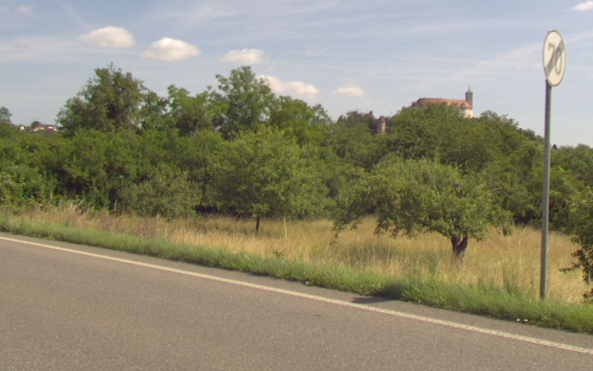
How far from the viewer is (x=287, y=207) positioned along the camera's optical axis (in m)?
29.7

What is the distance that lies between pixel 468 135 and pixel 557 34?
60546 millimetres

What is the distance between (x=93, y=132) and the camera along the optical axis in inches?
1605

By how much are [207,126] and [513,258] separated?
1057 inches

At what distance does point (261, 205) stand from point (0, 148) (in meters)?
17.8

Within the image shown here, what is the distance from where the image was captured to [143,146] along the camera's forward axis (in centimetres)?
4225

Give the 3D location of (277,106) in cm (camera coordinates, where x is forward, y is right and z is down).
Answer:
(5615, -171, -685)

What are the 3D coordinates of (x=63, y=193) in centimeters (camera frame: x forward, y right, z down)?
(3882, -1411, 42)

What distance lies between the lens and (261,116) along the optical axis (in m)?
56.1

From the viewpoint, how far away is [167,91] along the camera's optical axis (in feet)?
166

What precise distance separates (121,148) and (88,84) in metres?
9.58

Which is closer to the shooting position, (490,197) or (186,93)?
(490,197)

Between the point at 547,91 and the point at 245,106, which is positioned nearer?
the point at 547,91

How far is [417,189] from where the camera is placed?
757 inches

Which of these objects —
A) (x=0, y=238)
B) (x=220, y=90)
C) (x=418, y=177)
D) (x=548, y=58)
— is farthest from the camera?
(x=220, y=90)

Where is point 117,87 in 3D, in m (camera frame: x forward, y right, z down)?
(47.17, -13.36, -7.15)

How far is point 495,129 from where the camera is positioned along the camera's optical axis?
69538 millimetres

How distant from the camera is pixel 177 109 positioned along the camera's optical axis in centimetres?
5020

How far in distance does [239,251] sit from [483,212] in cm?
829

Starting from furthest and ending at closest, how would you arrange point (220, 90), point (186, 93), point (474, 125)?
point (474, 125) > point (220, 90) > point (186, 93)

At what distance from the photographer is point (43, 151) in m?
41.7

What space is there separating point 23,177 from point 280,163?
56.0 ft

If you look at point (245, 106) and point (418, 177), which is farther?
point (245, 106)
